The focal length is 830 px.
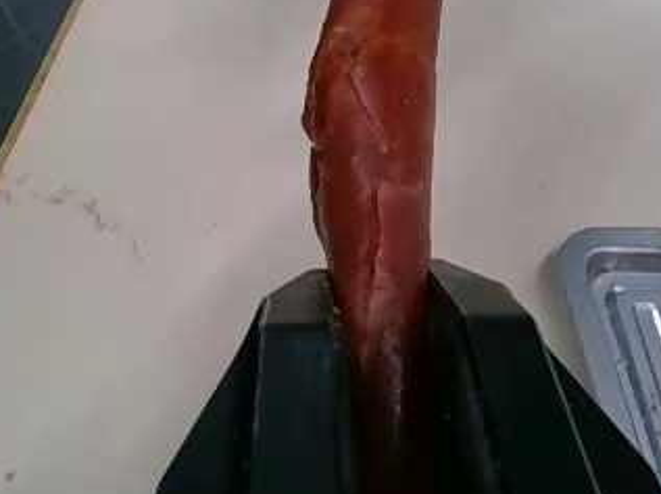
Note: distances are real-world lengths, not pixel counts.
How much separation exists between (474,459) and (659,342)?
0.607ft

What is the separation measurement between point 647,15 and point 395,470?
0.303 meters

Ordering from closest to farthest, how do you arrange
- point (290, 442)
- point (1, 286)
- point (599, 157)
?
point (290, 442), point (1, 286), point (599, 157)

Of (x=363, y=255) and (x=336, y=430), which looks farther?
(x=363, y=255)

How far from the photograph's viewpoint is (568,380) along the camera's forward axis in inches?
2.86

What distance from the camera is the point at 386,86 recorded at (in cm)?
9.3

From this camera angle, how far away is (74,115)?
269 millimetres

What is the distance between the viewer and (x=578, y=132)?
0.286 metres

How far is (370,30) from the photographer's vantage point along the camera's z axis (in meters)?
0.097

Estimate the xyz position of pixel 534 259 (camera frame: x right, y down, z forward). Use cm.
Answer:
(6.2, 0.4, 25.1)

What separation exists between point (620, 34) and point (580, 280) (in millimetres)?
137

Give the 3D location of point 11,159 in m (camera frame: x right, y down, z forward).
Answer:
(-0.097, -0.027, 0.252)

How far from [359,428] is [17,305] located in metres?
0.170

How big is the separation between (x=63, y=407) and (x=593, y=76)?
8.55 inches

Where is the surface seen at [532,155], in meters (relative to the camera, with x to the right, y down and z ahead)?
(0.068, -0.031, 0.277)

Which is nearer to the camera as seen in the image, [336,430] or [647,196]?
[336,430]

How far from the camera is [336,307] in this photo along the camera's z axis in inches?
3.32

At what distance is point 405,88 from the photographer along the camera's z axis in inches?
3.69

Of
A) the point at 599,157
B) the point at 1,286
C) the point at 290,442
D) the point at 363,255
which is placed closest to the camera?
the point at 290,442

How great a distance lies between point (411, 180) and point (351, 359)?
0.021m

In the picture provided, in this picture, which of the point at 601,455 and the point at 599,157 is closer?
the point at 601,455

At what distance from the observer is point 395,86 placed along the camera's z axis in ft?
0.306

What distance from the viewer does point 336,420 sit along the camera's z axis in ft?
0.217
